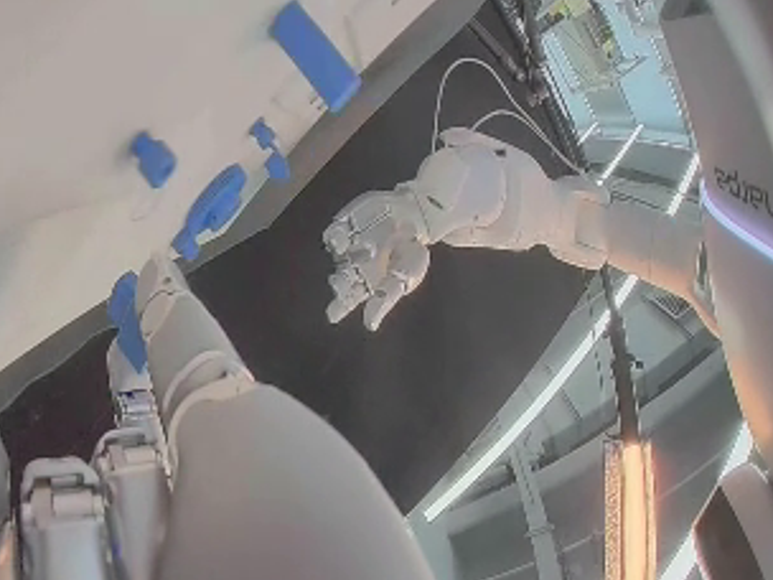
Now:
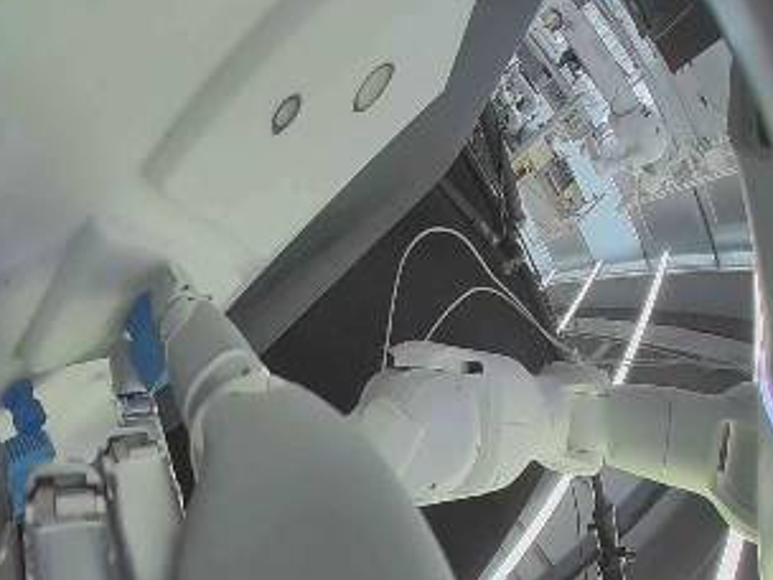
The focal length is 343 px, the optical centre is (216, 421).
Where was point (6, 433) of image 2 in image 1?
[233, 152]
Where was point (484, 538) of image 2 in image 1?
[514, 360]
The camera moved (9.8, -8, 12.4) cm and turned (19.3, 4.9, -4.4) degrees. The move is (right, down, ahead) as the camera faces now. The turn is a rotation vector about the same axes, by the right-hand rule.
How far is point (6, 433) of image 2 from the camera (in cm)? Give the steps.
Same point in image 1: (233, 152)
Lens distortion: too large to triangulate
Estimated depth ≈ 14.2 cm
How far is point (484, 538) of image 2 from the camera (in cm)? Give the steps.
Same point in image 1: (514, 360)
Lens distortion: too large to triangulate
Estimated depth ≈ 102.2 cm
